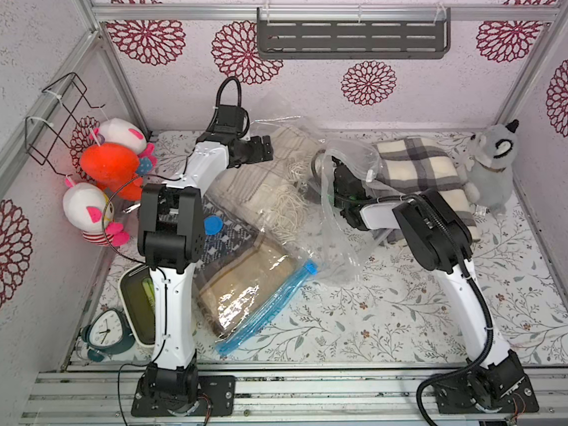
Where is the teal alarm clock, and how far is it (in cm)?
(111, 332), 79.6 cm
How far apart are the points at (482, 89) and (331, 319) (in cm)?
82.9
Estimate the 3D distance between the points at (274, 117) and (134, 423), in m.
0.865
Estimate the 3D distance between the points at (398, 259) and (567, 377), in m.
0.413
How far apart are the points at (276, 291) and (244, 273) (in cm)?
8.6
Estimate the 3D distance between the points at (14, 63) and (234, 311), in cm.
66.5
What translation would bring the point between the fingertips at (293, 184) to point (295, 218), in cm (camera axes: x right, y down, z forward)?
0.6, 8.9, -7.0
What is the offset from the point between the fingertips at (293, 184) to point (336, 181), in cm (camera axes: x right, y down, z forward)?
11.0, -1.3, -15.8
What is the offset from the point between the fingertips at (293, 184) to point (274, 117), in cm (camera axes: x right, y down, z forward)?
-6.9, -21.4, 16.0
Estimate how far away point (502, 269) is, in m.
0.933
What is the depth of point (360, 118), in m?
1.256
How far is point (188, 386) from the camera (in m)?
0.666
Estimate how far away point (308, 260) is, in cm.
90.2
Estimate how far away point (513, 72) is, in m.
1.112
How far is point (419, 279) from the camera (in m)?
0.917
